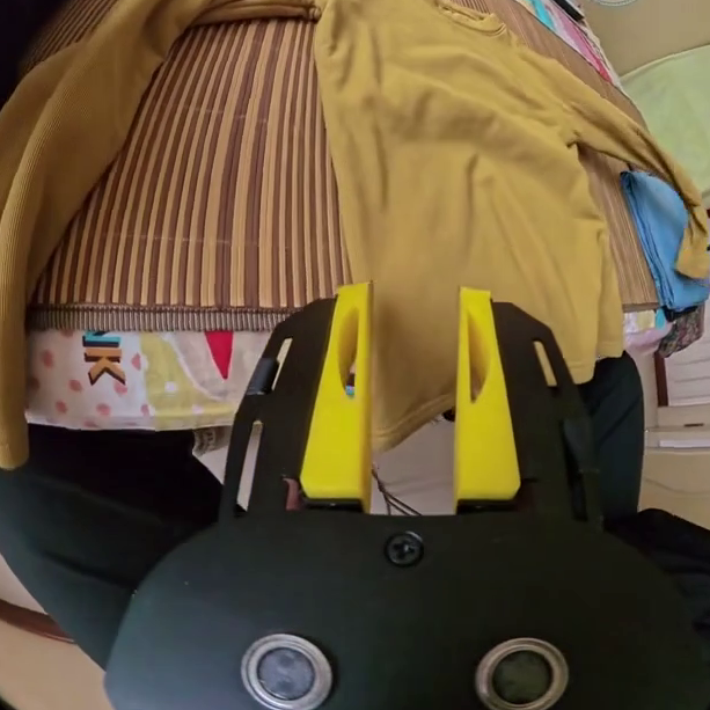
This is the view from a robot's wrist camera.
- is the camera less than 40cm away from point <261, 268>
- yes
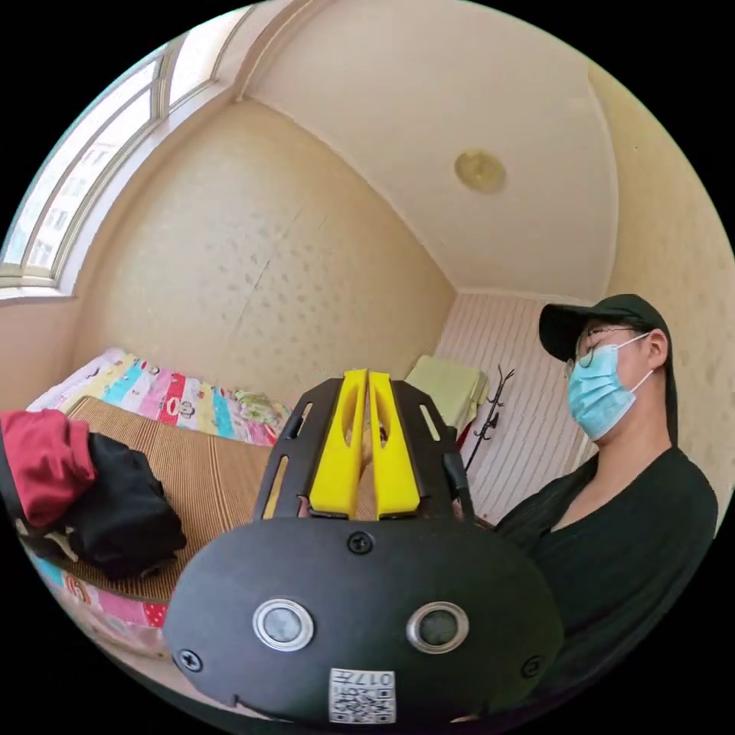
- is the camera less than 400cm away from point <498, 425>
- yes
